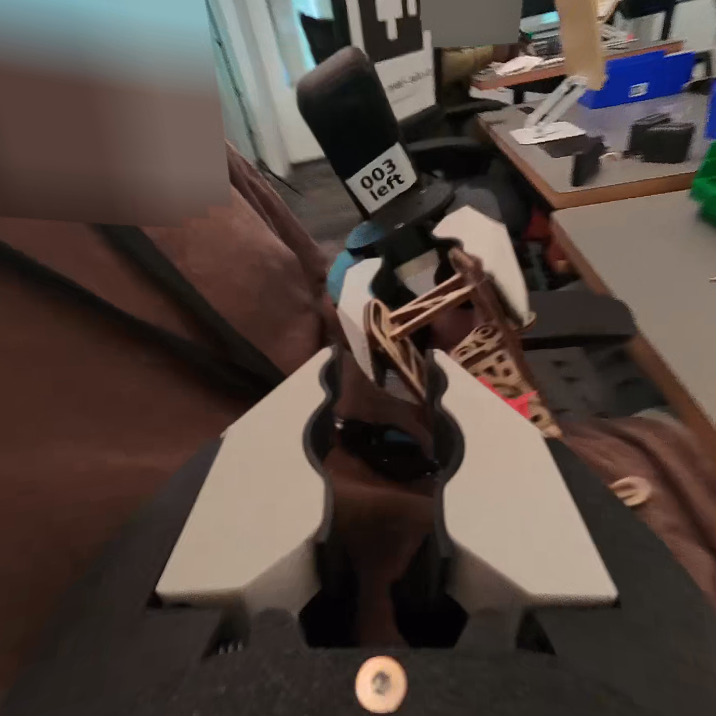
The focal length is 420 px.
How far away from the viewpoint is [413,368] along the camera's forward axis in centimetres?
17.5

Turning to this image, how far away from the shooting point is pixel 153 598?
6.2 cm

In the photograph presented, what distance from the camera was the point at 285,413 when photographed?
0.336 feet

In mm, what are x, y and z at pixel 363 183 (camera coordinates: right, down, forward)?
(5, -107, 274)

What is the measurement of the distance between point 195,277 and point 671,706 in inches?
8.48

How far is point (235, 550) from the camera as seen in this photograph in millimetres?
69

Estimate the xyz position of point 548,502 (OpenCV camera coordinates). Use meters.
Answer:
(0.036, 0.027, 0.073)

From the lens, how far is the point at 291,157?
15.187ft

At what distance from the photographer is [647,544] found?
0.064 m

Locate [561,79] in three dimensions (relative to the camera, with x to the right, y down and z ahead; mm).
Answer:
(861, -1144, 1796)

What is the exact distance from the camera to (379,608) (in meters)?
0.161

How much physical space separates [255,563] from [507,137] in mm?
1505

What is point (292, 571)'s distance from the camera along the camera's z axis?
0.066 m

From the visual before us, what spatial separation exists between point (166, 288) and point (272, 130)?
4648 mm

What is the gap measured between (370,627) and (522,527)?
122 mm

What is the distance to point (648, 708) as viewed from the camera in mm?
44

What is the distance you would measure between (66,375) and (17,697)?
0.363 ft
